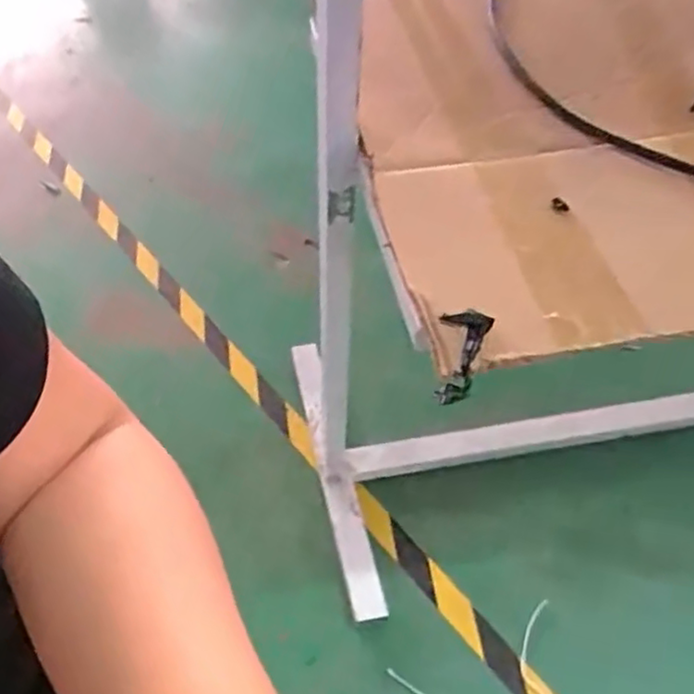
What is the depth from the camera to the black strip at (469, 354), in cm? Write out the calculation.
Edge pixels: (466, 309), (462, 400)
Physical span parallel to the image plane ≈ 6.2 cm
Span in the image = √((466 - 462)² + (400 - 309)²) = 91 px
Focal length ≈ 670 px
Distance from the camera = focal length × physical span / span in the image = 670 × 6.2 / 91 = 45.6 cm
